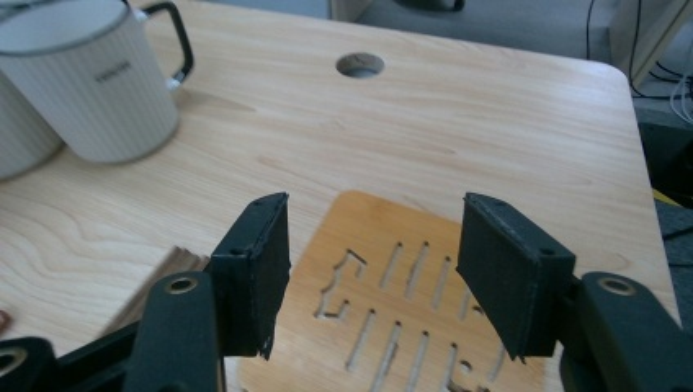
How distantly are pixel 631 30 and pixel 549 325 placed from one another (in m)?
1.699

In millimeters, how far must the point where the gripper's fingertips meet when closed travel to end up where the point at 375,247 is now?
111

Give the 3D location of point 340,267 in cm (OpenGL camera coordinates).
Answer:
(-0.3, -4.3, -21.4)

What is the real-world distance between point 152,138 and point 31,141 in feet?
0.283

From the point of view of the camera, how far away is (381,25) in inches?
65.03

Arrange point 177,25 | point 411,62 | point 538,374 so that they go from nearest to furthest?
point 538,374
point 177,25
point 411,62

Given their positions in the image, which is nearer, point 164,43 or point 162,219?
point 162,219

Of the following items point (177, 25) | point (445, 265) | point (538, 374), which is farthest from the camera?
point (177, 25)

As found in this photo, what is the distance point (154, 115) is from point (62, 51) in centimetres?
7.0

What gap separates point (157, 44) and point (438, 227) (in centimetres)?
37.7

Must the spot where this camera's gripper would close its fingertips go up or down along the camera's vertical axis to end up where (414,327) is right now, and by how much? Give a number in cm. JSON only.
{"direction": "down", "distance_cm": 6.4}

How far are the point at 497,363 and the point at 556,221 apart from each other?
10.8cm

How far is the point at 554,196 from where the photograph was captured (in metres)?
0.246

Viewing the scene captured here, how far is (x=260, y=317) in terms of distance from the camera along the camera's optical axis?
0.246 ft

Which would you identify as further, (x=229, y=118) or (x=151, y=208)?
(x=229, y=118)

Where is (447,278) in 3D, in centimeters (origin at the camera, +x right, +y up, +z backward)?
(5.9, -4.8, -20.7)

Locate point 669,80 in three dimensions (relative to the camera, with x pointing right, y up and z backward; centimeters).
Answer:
(122.1, 43.4, -132.9)

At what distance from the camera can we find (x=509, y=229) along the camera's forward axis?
8.1 centimetres

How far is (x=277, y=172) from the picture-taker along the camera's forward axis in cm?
26.7

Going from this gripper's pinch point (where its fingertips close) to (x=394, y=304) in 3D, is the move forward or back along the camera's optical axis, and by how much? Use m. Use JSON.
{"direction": "forward", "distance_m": 0.085}

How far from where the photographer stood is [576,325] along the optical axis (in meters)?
0.067

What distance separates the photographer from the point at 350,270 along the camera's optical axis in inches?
8.33

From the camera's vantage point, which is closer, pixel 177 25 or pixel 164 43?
pixel 177 25

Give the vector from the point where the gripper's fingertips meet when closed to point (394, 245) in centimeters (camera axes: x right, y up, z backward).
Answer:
(2.2, -2.5, -10.8)

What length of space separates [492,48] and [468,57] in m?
0.036

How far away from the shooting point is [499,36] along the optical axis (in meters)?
1.548

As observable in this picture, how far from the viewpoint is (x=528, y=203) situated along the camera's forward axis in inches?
9.54
